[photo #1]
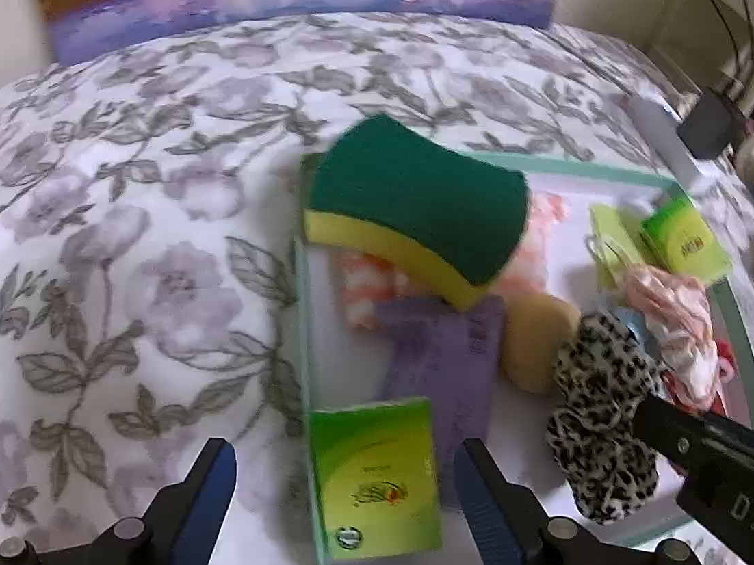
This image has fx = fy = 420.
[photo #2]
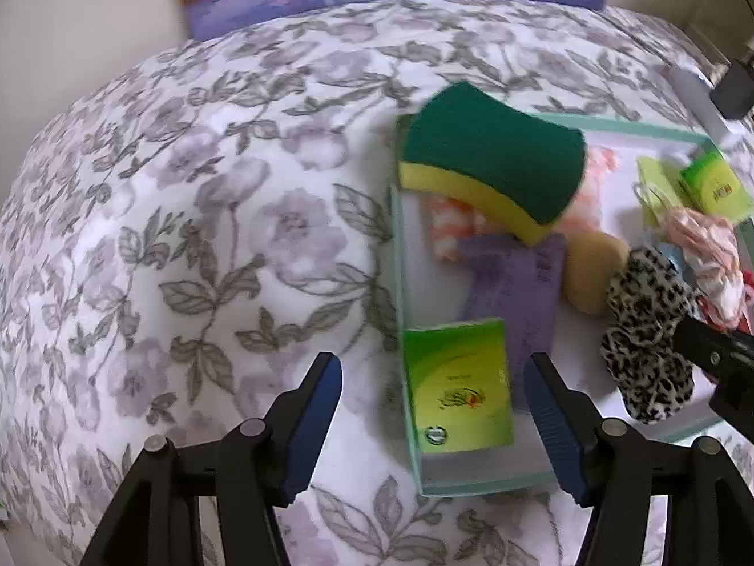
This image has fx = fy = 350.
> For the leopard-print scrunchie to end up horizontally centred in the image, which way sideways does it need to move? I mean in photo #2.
Left
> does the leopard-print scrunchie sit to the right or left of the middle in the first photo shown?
Right
